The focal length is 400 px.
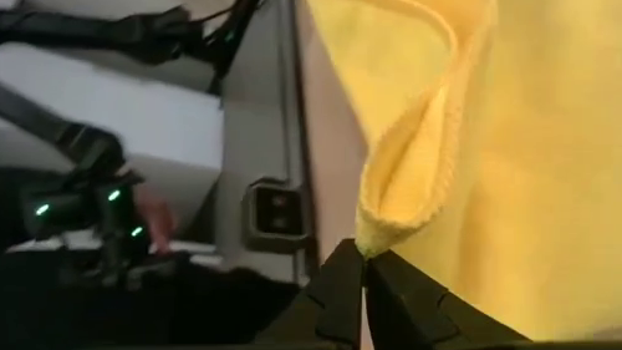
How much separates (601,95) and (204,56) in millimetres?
655

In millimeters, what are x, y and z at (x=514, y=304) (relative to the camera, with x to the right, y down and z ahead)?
(78, 49, 149)

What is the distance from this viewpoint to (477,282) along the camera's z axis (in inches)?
6.29

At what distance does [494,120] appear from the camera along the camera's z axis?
17.4 centimetres

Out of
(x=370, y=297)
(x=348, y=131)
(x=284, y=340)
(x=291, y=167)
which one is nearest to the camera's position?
(x=284, y=340)

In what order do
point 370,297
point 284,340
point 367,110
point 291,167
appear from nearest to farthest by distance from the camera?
point 284,340 → point 370,297 → point 367,110 → point 291,167

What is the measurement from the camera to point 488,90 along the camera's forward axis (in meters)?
0.177

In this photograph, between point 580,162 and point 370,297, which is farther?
point 580,162

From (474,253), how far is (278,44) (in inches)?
15.65

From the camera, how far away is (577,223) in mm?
138

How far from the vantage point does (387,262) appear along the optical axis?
0.292 feet

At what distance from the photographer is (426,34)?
15.4cm

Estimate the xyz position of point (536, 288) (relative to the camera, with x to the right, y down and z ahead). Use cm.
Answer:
(8.4, 4.2, 14.5)

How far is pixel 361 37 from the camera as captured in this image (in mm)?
163

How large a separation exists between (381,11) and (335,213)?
0.161m

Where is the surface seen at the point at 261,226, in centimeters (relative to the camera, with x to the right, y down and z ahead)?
(-3.5, 3.7, 29.2)

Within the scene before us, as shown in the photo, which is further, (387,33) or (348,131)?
(348,131)

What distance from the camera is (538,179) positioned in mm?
154

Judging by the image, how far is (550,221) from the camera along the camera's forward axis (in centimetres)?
14.6

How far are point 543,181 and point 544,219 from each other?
15 mm

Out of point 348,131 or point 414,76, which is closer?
point 414,76

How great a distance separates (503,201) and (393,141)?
0.069 meters
